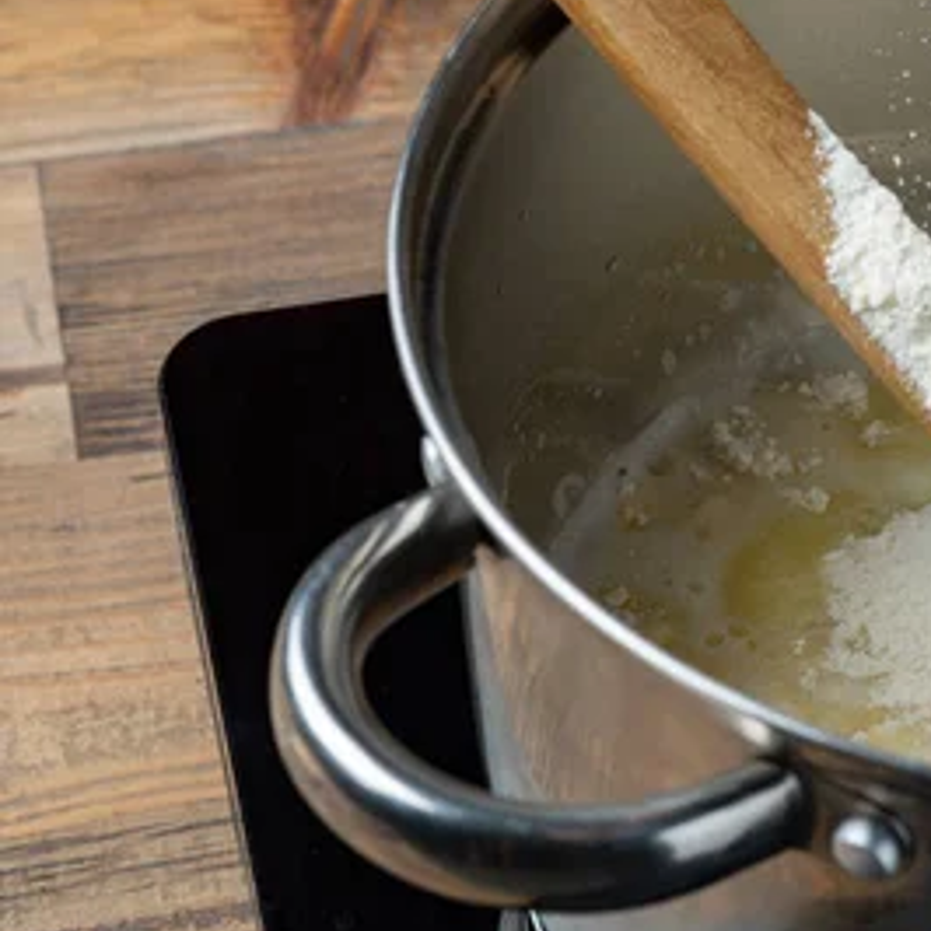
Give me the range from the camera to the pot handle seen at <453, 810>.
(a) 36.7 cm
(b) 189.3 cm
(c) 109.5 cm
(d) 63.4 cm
d
